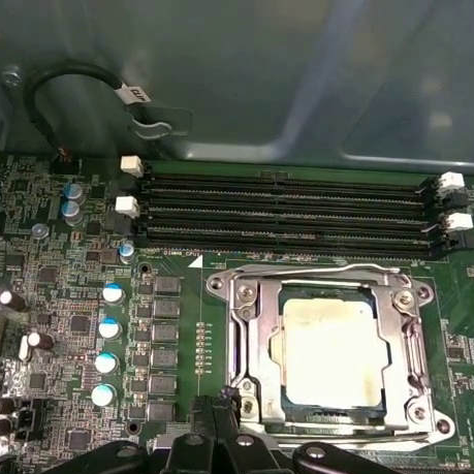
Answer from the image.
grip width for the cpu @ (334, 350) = 5.0 cm
